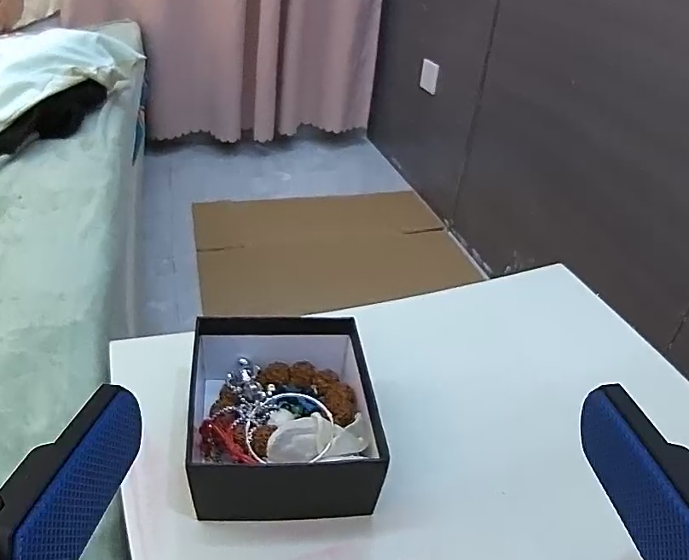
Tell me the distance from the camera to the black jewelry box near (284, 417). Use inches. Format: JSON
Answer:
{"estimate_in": 11.8}
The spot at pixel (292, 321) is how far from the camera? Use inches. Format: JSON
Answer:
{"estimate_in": 13.2}
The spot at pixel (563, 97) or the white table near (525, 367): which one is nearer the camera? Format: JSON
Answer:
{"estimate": "white table near (525, 367)"}
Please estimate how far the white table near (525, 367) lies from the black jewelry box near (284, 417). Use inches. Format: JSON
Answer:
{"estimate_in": 8.0}
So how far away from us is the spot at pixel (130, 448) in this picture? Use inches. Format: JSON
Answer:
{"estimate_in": 4.0}
